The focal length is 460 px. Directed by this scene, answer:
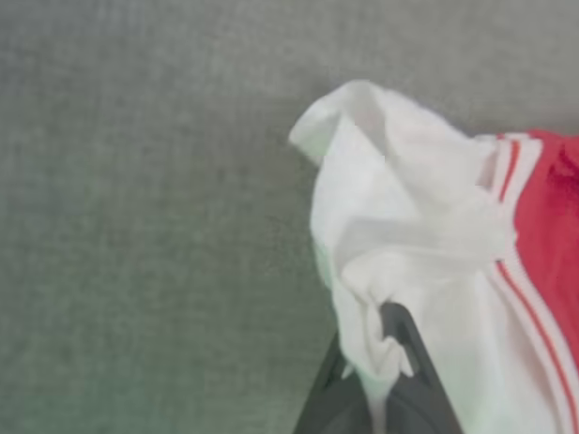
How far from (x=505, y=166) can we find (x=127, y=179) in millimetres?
109

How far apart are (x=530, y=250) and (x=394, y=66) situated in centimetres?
8.1

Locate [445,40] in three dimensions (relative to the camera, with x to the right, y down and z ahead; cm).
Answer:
(6.0, -6.8, 17.7)

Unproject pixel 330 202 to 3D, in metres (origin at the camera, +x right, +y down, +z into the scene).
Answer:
(0.010, -0.003, 0.114)

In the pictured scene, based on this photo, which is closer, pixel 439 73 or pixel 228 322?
pixel 228 322

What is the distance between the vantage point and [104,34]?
0.439ft

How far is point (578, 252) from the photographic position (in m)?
0.163

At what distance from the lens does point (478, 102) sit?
0.578 ft

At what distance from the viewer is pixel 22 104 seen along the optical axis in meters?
0.124

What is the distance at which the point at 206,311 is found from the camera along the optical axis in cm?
12.7

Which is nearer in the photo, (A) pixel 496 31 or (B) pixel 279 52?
(B) pixel 279 52

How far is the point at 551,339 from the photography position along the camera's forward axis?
0.127 metres

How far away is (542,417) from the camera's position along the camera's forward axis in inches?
4.63

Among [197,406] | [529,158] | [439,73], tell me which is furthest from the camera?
[439,73]

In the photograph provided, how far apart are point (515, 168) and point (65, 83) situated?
0.419 ft

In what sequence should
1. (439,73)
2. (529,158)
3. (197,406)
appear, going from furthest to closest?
(439,73) → (529,158) → (197,406)

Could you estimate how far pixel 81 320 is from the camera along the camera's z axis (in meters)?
0.118

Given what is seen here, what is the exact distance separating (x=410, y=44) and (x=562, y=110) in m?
0.085

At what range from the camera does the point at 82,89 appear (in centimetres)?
12.9

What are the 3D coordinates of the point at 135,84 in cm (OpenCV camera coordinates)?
(-3.9, -3.4, 13.4)

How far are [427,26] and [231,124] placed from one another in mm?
89

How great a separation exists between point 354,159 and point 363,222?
0.017 m
